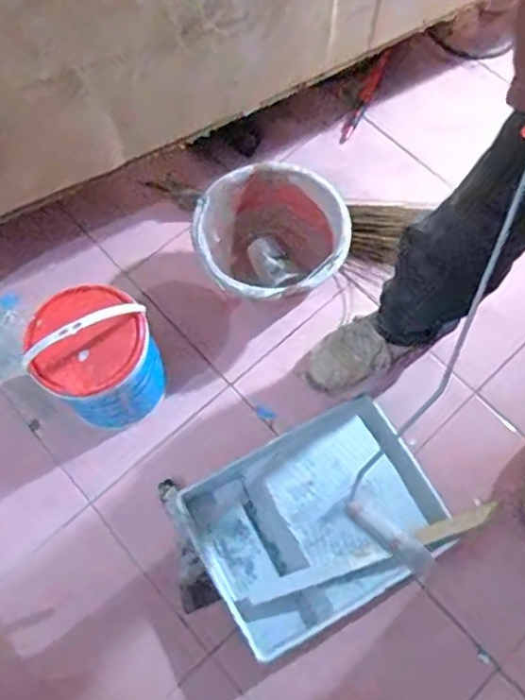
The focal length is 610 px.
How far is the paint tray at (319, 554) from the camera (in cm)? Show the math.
Edges: (212, 583), (420, 466)
Real span ≈ 36.9 cm
Apparent span = √((420 − 212)² + (583 − 466)²) = 239 px
Distance = focal length × real span ÷ apparent span = 610 × 36.9 ÷ 239 = 94.2 cm
